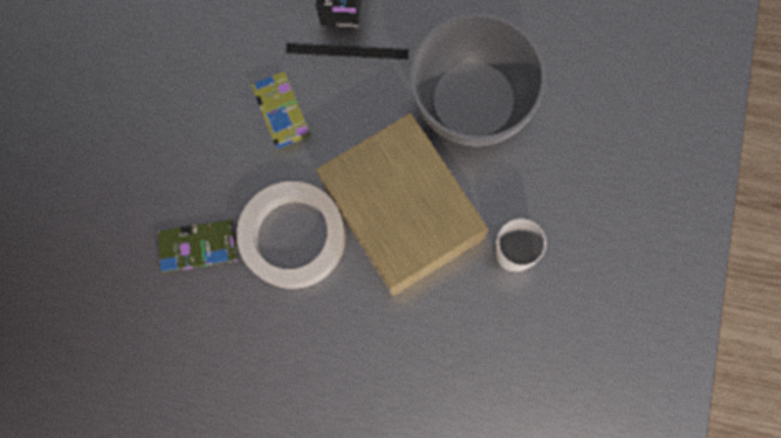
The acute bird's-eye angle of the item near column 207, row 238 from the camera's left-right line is 9°.
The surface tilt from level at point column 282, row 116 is 0°.
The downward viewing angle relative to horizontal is 77°.
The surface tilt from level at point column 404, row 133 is 0°.
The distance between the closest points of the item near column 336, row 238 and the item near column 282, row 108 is 4.5 centimeters.
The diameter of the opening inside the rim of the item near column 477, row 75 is 12.7 centimeters.
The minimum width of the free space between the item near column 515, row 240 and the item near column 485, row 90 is 8.2 centimeters.
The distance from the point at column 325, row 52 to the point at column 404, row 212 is 21.7 centimeters.
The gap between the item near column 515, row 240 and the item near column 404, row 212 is 1.2 centimeters.
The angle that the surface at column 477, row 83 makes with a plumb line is 90°.
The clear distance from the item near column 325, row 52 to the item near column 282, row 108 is 2.6 centimeters.
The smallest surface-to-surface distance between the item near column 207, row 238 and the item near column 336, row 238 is 0.7 centimeters.
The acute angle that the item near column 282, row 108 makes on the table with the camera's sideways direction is 68°.
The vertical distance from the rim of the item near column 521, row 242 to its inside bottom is 5.5 centimeters.
